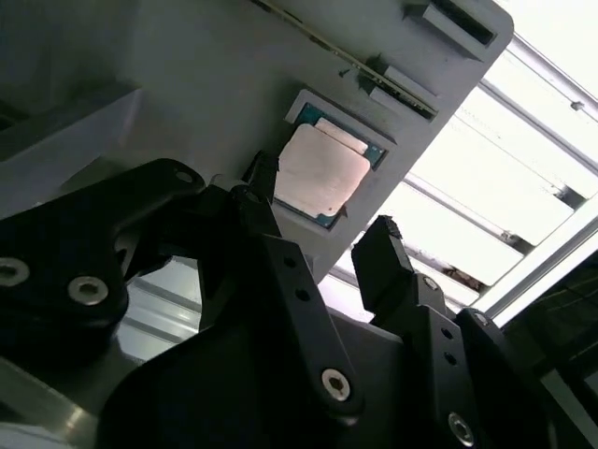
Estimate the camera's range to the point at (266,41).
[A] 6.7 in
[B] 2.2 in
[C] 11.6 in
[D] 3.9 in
A
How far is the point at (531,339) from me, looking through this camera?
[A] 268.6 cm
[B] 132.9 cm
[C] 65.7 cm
B
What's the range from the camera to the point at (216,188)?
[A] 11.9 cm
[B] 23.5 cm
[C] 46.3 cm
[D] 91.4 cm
A
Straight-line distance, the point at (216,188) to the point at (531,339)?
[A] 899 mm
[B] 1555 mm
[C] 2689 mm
B
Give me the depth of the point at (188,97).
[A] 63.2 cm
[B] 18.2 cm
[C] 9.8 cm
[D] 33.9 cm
B
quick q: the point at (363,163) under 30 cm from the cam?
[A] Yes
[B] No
A
